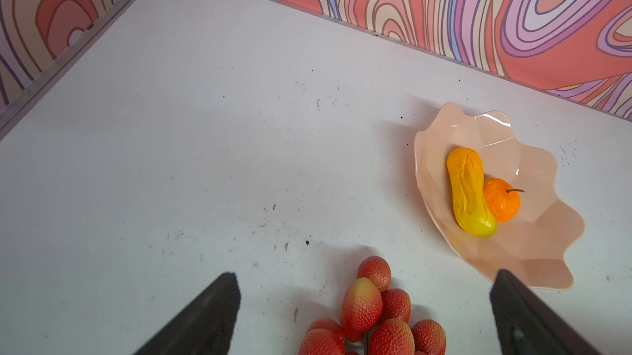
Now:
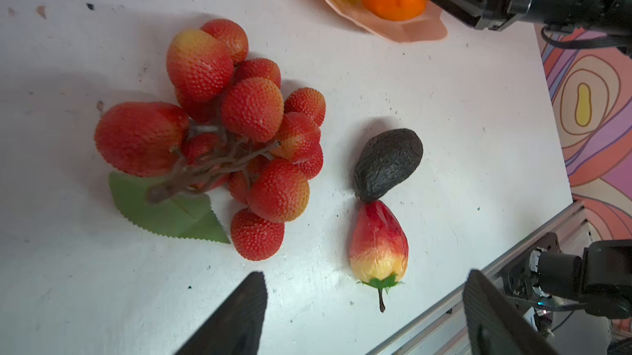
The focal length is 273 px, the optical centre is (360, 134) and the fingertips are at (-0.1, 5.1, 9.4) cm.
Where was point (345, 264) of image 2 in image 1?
out of view
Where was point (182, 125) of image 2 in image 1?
[344, 350]
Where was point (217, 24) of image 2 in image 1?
[373, 262]
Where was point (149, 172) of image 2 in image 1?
out of view
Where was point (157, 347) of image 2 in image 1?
out of view
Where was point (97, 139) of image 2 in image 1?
out of view
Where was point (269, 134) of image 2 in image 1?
out of view
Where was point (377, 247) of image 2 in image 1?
out of view
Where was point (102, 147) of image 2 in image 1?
out of view
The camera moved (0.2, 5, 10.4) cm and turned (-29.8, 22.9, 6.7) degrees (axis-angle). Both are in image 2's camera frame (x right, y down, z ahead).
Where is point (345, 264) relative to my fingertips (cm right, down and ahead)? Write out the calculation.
In image 1: out of view, so can't triangulate
Estimated depth ≈ 26.7 cm
Right of the camera ≈ -1.5 cm
Down from the camera ≈ 11.9 cm
Offset = (right, down, depth) − fingertips = (-1.5, 11.9, 26.7) − (-0.1, 5.1, 9.4) = (-1.4, 6.8, 17.3) cm
Is that point where the fingertips would close? no
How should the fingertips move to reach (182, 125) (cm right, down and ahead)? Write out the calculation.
In image 1: (344, 350)
Lens distortion: small
Without the rotation = (344, 350) rotated by (29.8, -22.9, -6.7) degrees = (256, 189)
Parallax in x = 256 − 182 = 74 px
Pixels from centre = 256 − 360 = -104 px
Depth = (focal length × move right − pixels from centre × move ahead) ÷ parallax = (273 × 0.2 − (-104) × 10.4) ÷ 74 = (54.6 − (-1081.6)) ÷ 74 = 1136.2 ÷ 74 = 15.4 cm
Right of the camera = (x − centre x) × depth ÷ focal length = (182 − 360) × 15.4 ÷ 273 = -10.0 cm
Down from the camera = (y − centre y) × depth ÷ focal length = (125 − 134) × 15.4 ÷ 273 = -0.5 cm
Offset = (right, down, depth) − fingertips = (-10.0, -0.5, 15.4) − (-0.1, 5.1, 9.4) = (-9.9, -5.6, 6.0) cm
Is that point where the fingertips would close? no
